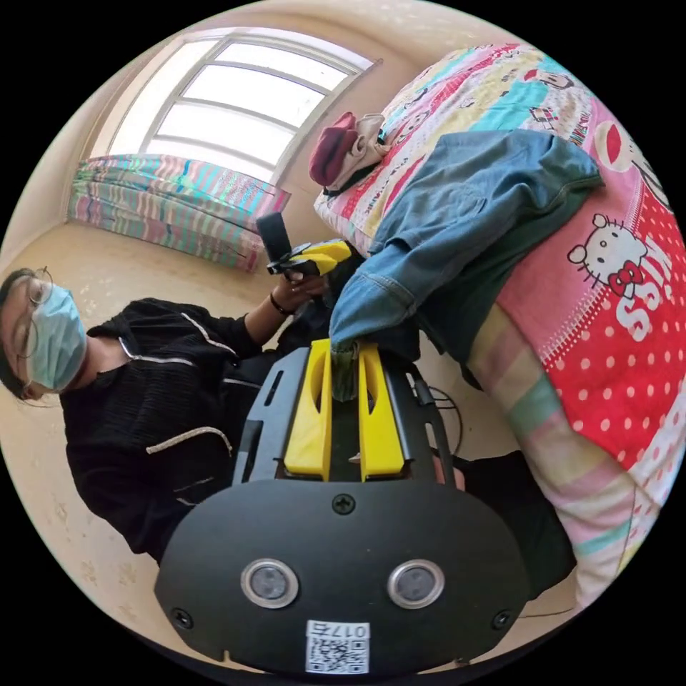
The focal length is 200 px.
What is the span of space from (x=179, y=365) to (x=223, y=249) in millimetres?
1271

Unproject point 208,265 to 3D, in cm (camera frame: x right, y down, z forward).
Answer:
(-96.4, -60.9, 116.9)

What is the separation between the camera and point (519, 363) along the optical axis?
4.53 inches

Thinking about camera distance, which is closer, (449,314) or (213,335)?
(449,314)

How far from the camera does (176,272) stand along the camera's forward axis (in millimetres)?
938

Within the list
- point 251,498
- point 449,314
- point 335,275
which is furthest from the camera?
point 335,275

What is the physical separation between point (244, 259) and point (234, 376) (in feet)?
4.074

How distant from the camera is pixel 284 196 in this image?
1.025m

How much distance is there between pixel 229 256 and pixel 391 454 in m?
1.575

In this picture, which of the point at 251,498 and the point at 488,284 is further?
the point at 488,284

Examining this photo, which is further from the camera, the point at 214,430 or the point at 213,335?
the point at 213,335

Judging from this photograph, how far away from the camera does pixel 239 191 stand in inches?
35.56

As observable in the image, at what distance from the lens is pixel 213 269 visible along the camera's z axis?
1.181 m

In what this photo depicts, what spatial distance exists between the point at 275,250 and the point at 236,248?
106.6 centimetres

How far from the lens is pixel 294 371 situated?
0.094m

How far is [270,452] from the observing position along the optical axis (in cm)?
6.2

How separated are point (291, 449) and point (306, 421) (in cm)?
1.2

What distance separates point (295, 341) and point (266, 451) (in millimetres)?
400

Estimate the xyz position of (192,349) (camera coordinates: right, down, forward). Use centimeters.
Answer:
(-25.6, -0.2, 28.5)

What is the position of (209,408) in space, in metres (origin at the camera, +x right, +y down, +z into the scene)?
(-0.207, 0.088, 0.262)

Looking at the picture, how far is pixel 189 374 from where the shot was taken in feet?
0.835

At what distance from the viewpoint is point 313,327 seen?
0.449 meters

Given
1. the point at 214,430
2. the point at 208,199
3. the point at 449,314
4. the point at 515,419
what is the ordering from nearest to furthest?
the point at 515,419 → the point at 449,314 → the point at 214,430 → the point at 208,199
